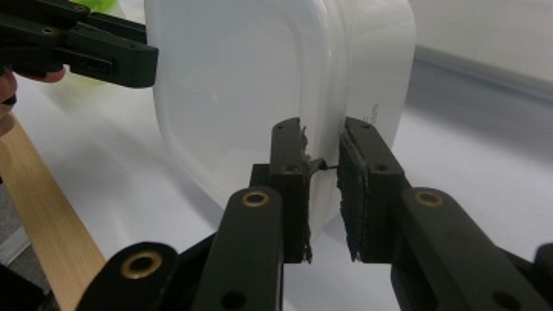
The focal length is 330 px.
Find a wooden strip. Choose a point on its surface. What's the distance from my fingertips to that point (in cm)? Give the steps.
Where the fingertips would meet: at (318, 146), depth: about 11.2 cm
Wooden strip: at (72, 261), depth: about 22.6 cm
Ahead = object depth - fingertip depth = 22.6 - 11.2 = 11.4 cm
Right of the fingertips: about -15.9 cm
Down from the fingertips: about 8.6 cm
Straight-line distance = sqrt(ahead^2 + right^2 + down^2) = sqrt(11.4^2 + (-15.9)^2 + 8.6^2) = 21.4 cm
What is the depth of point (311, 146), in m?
0.10
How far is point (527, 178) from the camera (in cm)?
17.8
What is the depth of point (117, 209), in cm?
23.9
